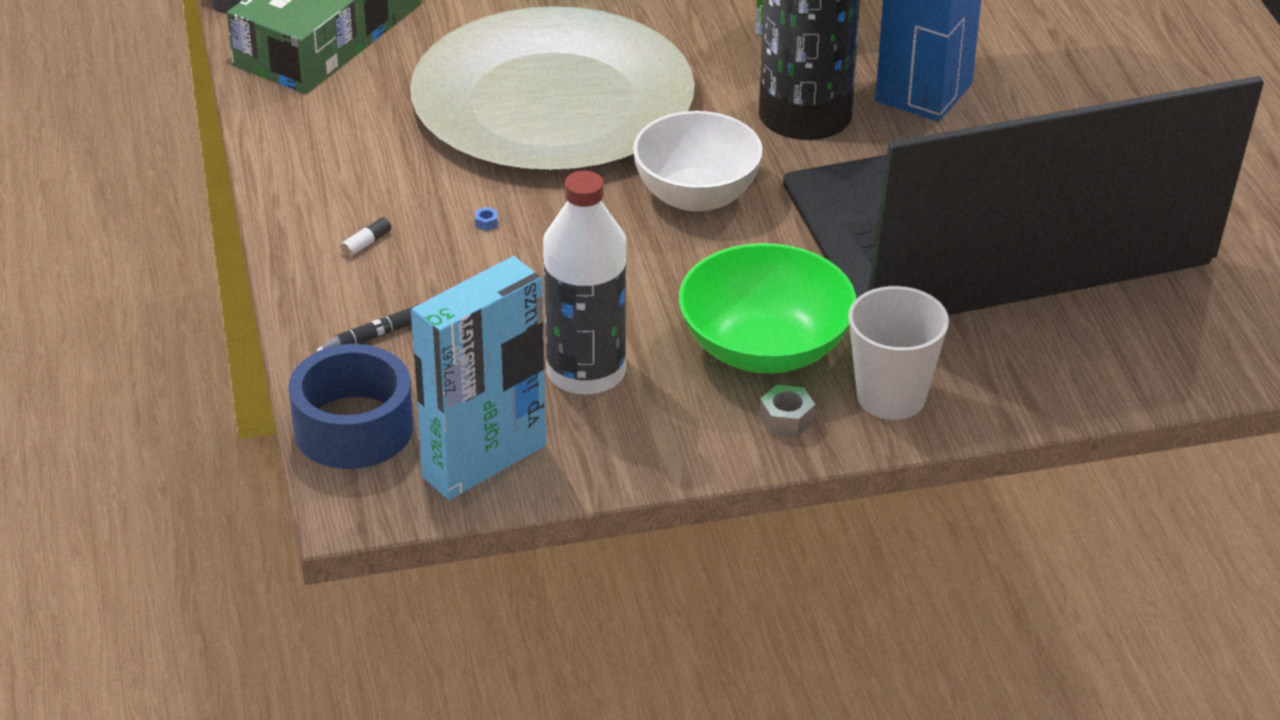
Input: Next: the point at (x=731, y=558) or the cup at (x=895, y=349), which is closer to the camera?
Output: the cup at (x=895, y=349)
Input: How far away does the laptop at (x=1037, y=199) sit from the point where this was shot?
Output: around 2.15 metres
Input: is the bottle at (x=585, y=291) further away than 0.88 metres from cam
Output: yep
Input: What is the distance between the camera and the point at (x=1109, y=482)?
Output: around 3.22 metres
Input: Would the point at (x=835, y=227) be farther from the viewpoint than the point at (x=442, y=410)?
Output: yep
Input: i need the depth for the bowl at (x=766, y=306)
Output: around 2.22 metres
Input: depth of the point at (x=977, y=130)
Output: around 2.07 metres
